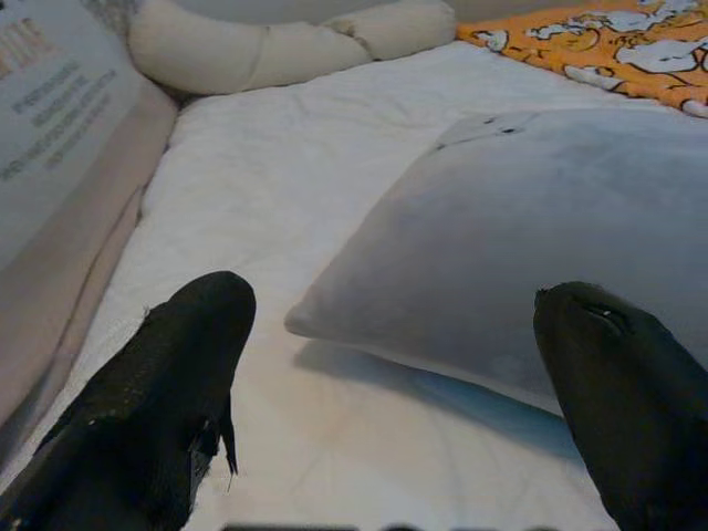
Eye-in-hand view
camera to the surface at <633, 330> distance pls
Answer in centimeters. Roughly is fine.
Somewhere near 7 centimeters.
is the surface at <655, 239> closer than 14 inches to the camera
yes
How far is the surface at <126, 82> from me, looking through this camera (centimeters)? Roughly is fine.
Estimated at 81 centimeters.
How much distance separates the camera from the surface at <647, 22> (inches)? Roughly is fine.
37 inches or so.
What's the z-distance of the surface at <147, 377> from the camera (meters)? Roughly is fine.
The camera is 0.06 meters from the surface at <147, 377>.
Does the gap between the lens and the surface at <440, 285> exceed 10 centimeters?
yes
